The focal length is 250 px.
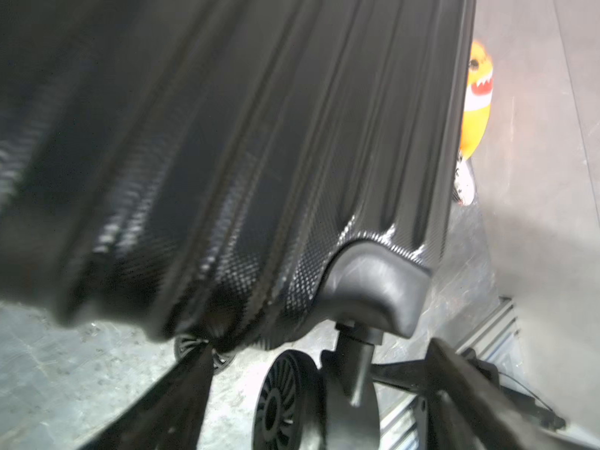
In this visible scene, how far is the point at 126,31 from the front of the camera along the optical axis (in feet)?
0.243

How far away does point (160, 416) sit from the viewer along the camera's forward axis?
0.071m

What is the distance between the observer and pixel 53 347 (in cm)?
21.3

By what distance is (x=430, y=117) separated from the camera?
0.369ft

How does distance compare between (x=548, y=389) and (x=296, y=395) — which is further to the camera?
(x=548, y=389)

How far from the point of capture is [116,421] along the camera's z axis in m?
0.066

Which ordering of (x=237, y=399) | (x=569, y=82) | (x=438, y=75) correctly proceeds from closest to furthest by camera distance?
(x=438, y=75)
(x=237, y=399)
(x=569, y=82)

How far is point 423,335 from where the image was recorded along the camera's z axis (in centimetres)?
42.0

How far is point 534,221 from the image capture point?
0.532m

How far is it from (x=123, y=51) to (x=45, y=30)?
0.015 meters

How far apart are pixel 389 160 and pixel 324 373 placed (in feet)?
0.311

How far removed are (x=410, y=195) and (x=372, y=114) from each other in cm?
3.5

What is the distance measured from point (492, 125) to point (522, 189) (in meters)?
0.156

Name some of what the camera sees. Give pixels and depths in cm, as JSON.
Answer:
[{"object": "caster wheel", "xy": [287, 397], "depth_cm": 11.9}]

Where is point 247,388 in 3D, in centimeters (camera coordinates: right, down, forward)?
(-5.5, 16.2, 27.6)

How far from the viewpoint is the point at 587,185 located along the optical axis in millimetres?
452

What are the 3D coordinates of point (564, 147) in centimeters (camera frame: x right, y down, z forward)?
(53.9, -14.6, 46.6)

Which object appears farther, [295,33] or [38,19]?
[295,33]
